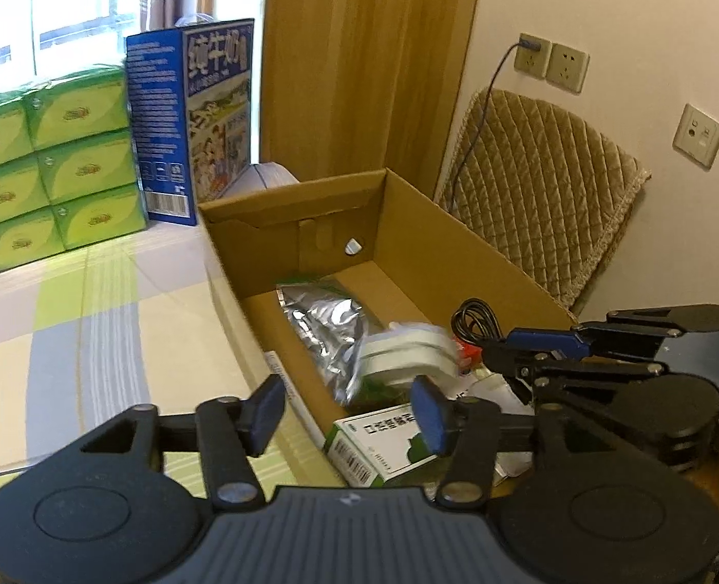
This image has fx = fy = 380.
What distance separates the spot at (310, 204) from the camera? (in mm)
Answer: Roughly 378 mm.
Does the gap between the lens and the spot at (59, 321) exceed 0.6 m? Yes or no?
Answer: No.
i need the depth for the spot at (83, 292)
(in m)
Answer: Estimated at 0.385 m.
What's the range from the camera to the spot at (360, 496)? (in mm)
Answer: It's 60 mm away.
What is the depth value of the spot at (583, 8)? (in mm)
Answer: Its depth is about 487 mm.
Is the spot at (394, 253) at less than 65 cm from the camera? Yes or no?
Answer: Yes.
